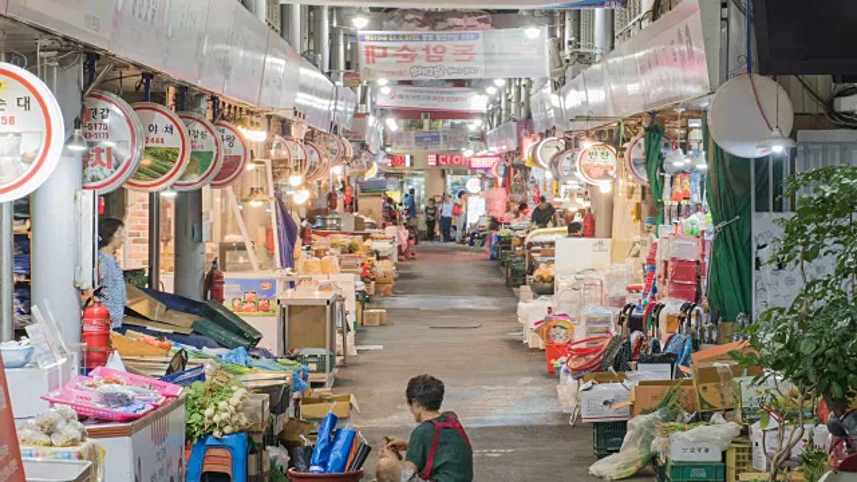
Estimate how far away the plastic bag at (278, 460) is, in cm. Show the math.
Endpoints: (275, 445), (284, 473)
Real size ≈ 22.5 cm
Size in pixels = √((284 − 275)² + (473 − 445)²) = 29 px
Focal length ≈ 1290 px
Distance from the camera = focal length × real size / size in pixels = 1290 × 22.5 / 29 = 1000.9 cm
